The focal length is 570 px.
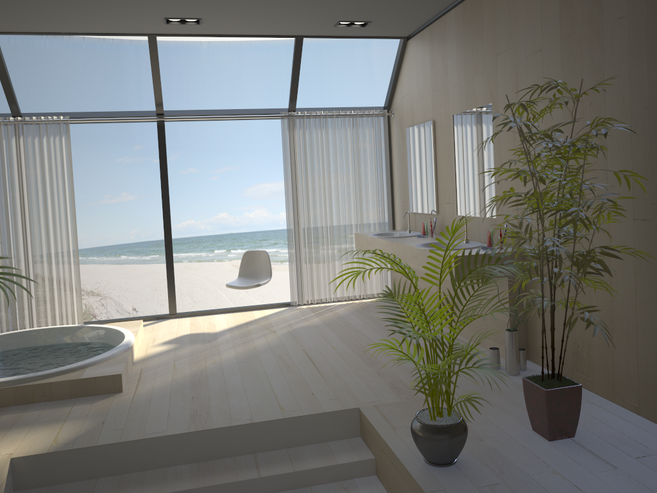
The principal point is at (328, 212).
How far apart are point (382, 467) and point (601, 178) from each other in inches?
77.0

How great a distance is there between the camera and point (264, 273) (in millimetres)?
5755

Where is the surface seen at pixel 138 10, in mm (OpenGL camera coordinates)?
(-1503, 1599, -4502)

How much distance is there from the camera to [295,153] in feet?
20.0

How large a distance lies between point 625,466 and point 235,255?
1430 cm

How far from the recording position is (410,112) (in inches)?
228

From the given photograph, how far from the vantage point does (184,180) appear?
52.0ft

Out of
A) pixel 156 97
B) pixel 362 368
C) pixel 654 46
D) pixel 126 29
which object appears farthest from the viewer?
pixel 156 97

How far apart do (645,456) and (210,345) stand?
329 centimetres

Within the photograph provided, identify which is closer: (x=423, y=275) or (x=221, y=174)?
(x=423, y=275)

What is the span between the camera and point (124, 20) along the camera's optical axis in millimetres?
4742

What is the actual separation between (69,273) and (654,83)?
5180mm

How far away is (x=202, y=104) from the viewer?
15.9 m

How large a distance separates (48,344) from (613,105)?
480 centimetres

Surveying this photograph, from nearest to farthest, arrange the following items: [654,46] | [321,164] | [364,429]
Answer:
[654,46] → [364,429] → [321,164]

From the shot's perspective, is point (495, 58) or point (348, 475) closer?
point (348, 475)

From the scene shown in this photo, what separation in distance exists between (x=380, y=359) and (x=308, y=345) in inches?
28.6

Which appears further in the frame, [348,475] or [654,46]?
[348,475]

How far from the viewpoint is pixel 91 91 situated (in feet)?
49.1

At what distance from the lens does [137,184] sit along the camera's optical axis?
15.5 metres

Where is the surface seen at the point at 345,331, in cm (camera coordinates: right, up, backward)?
(15, -105, -503)

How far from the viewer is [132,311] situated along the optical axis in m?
15.5

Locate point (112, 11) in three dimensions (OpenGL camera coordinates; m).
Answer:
(-1.70, 1.59, -4.48)
